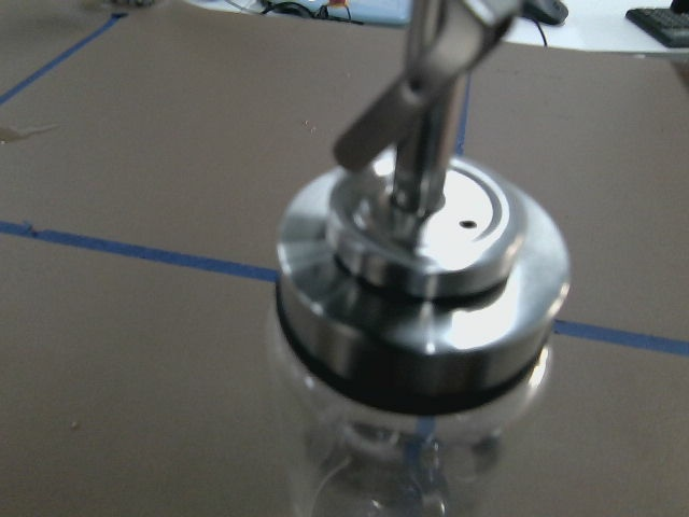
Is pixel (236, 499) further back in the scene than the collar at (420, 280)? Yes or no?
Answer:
yes
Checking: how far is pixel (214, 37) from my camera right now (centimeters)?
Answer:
The camera is separated from pixel (214, 37) by 54.0 centimeters.
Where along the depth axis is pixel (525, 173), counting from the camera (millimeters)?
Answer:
The camera sees pixel (525, 173) at a depth of 383 millimeters.
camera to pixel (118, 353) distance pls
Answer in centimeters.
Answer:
The distance between the lens and pixel (118, 353) is 25.9 centimeters.
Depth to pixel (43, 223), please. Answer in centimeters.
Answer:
Pixel (43, 223) has a depth from the camera of 32.7 centimeters.
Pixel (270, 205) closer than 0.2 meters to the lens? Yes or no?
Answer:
no
